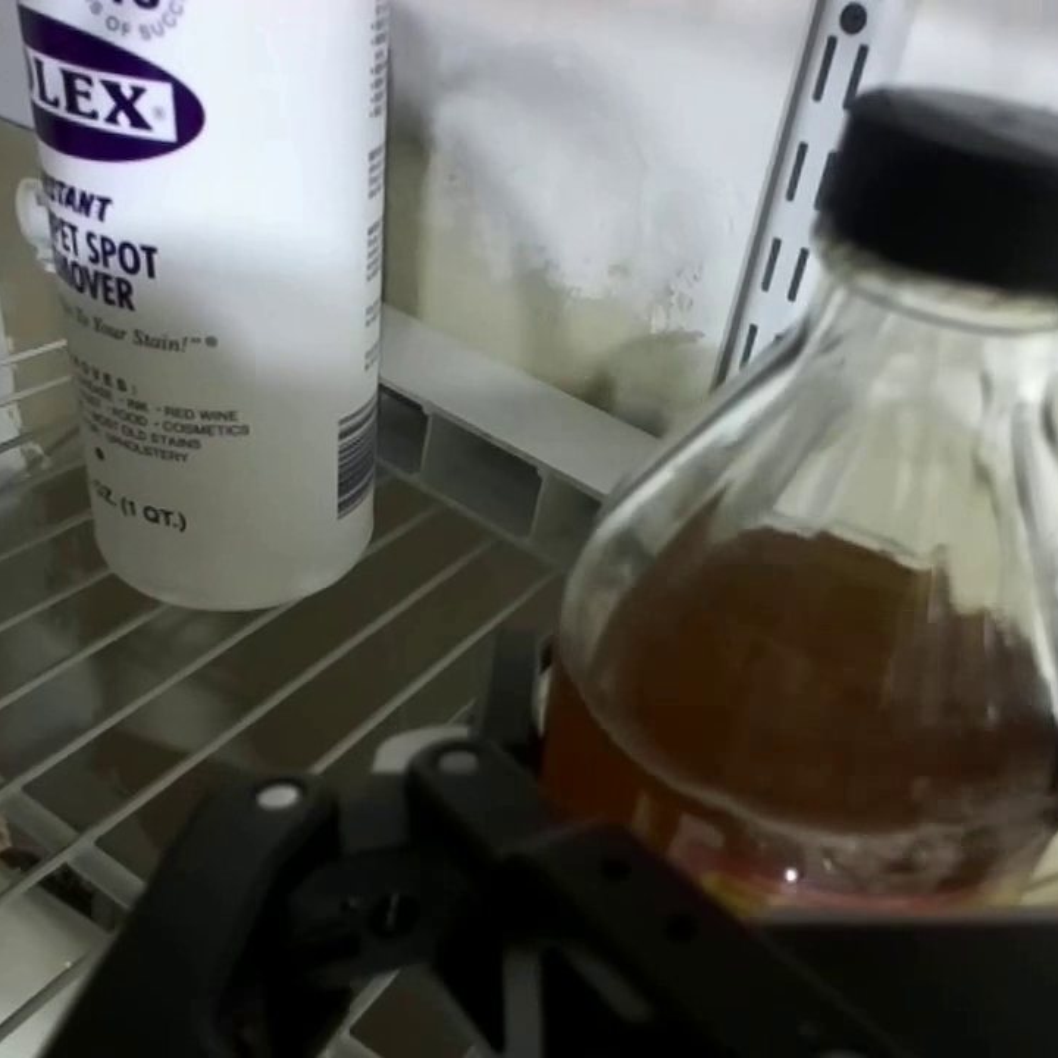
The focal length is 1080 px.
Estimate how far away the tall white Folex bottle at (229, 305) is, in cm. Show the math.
Actual span ≈ 7.5 cm
Edge pixels: (62, 305), (379, 305)
Span in pixels = 379 − 62 = 317 px
Distance from the camera = focal length × actual span ÷ span in pixels = 1080 × 7.5 ÷ 317 = 25.6 cm
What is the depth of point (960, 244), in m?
0.11
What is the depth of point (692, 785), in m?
0.12
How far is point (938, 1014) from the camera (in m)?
0.09
